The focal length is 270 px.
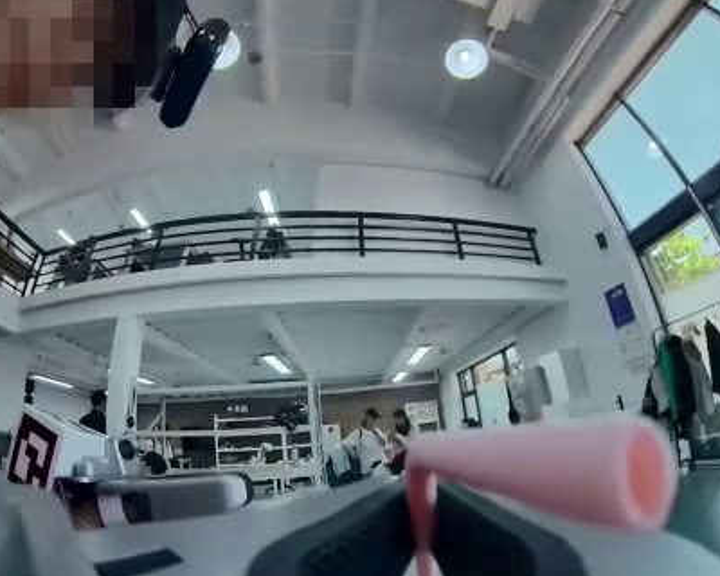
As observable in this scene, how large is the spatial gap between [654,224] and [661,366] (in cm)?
162.9

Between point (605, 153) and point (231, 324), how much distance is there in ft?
18.61

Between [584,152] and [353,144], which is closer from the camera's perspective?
[584,152]

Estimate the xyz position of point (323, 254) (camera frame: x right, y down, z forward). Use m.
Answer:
(-0.452, -0.407, 3.429)

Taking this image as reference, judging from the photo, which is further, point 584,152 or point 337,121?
point 337,121

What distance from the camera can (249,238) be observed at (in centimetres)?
361.1

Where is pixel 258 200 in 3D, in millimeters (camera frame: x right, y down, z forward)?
(-2103, -1801, 5684)

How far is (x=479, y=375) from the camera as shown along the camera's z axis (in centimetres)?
540.1

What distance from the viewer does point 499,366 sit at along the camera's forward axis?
4880mm

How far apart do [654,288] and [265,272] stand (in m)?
4.25

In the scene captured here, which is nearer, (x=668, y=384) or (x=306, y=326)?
(x=668, y=384)

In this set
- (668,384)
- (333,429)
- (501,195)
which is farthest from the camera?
(333,429)

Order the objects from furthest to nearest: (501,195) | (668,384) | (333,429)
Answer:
(333,429), (501,195), (668,384)

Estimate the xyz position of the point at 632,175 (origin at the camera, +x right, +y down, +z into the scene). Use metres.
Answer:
(3.145, -1.591, 2.230)

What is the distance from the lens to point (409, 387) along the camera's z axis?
626.7cm

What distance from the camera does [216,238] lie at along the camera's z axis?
375.6 centimetres

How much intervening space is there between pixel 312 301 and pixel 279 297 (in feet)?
1.11

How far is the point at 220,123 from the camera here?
172.80 inches

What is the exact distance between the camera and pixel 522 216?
13.074ft

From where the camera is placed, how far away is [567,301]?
299.5cm

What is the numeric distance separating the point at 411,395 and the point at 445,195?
4.60m

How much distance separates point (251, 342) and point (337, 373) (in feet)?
8.65

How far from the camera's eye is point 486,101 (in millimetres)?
3988
